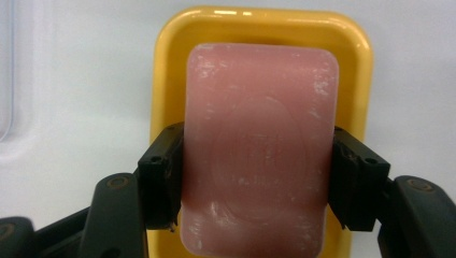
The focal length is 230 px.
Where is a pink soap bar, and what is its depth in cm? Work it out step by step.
Pixel: (261, 87)
Endpoints: (184, 148), (330, 155)
Size in pixels = √((330 - 184)² + (155 - 148)²) = 146 px
Physical size ≈ 4.5 cm
Depth = focal length × physical size / size in pixels = 230 × 4.5 / 146 = 7.1 cm
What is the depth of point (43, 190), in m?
0.147
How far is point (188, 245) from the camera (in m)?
0.075
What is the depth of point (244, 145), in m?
0.067
